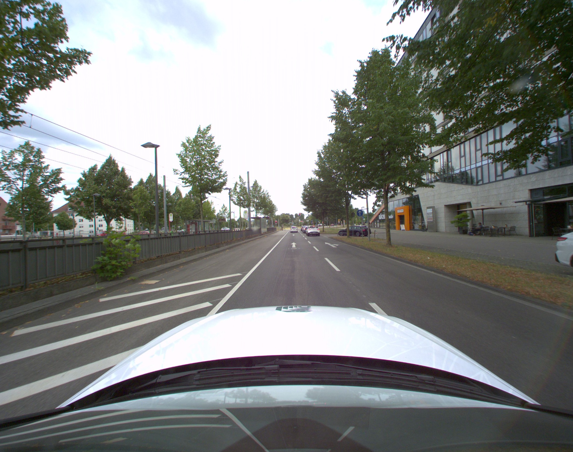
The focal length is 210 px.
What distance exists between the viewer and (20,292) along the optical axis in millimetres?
4049

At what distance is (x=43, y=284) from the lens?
4447 mm

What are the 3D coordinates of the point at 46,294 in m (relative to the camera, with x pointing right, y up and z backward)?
(-5.02, -1.42, -4.41)

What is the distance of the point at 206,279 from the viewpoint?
6.30m

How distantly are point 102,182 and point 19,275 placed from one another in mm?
37093

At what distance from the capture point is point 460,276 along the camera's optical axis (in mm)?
5939

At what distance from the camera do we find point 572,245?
600 cm

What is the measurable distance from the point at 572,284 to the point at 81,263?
11510 millimetres

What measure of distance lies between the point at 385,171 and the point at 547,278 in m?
8.02

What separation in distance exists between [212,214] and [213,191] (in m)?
31.7

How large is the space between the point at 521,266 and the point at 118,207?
44.4m

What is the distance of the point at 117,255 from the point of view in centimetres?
609

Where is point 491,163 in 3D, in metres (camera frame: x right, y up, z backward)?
(5.61, 1.68, -5.97)

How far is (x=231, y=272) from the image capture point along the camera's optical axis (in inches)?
283

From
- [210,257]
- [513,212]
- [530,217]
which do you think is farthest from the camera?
[513,212]

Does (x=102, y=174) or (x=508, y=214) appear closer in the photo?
(x=508, y=214)

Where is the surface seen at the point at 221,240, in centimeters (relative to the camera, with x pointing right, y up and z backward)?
(-502, -109, -1548)

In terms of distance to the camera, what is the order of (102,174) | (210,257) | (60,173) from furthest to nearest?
(102,174)
(60,173)
(210,257)

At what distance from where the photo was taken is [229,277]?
6475 mm

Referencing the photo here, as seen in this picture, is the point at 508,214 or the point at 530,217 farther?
the point at 508,214

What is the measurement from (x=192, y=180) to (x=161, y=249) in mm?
7249

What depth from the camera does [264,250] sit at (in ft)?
46.2

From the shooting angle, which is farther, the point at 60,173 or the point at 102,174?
the point at 102,174
